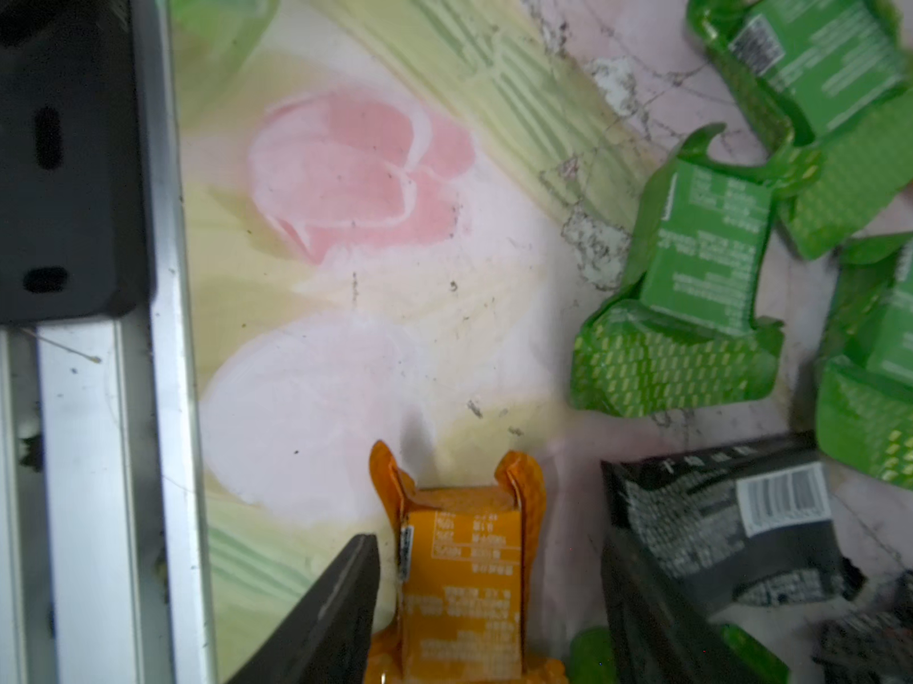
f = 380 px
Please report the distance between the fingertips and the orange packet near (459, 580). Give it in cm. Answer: 1.1 cm
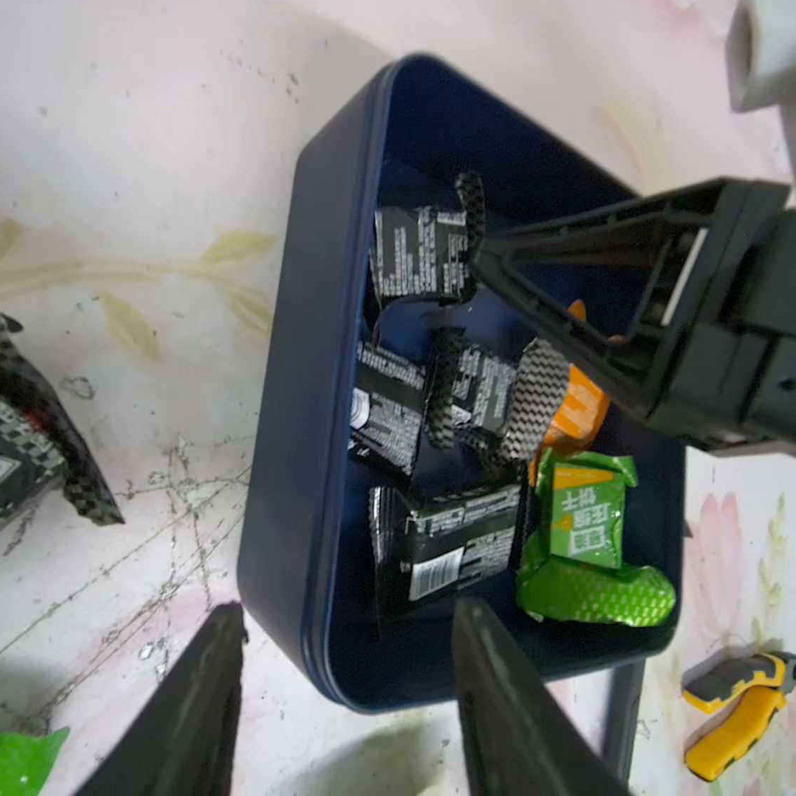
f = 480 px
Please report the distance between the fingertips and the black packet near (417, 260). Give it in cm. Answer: 12.5 cm
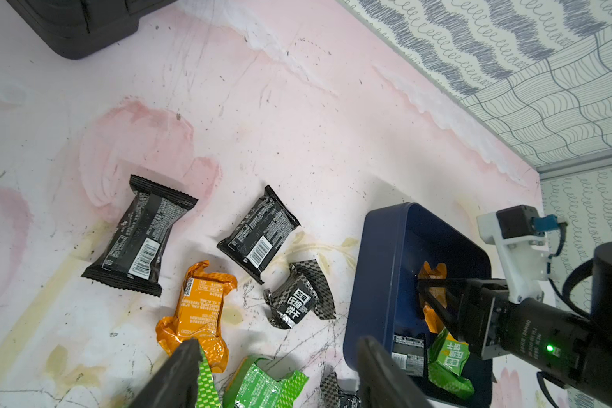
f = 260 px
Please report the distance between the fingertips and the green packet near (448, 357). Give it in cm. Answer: 34.9 cm
